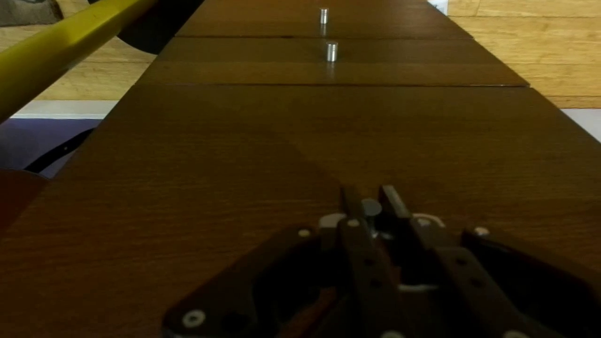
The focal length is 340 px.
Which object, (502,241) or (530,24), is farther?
(530,24)

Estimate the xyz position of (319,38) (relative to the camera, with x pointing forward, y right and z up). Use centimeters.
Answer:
(41.1, 2.0, 15.7)

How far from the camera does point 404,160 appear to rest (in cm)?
22.0

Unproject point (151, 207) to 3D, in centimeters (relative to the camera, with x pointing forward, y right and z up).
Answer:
(18.4, -8.1, -2.0)

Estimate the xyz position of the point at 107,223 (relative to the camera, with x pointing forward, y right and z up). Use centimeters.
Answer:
(17.5, -9.9, -2.7)

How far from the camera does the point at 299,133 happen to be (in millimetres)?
243

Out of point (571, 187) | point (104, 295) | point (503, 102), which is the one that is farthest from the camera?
point (503, 102)

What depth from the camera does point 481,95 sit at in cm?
29.4

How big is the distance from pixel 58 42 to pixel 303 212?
56.2 cm

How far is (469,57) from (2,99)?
54.3 centimetres

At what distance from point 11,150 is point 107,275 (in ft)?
3.656

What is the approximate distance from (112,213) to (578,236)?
236mm

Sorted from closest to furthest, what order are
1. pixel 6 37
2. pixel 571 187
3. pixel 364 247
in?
pixel 364 247 → pixel 571 187 → pixel 6 37

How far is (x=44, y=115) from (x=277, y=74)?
1.127 meters

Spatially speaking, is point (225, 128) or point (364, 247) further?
point (225, 128)

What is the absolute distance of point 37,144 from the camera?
3.305 feet

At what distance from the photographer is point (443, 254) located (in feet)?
0.328

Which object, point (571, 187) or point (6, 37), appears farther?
point (6, 37)

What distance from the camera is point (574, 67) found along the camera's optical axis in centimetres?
109.8

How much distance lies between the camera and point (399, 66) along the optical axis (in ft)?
1.128

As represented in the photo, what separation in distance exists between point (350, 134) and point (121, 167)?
150 mm

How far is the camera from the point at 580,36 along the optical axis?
1.037 meters

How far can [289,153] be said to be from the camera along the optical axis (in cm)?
22.5
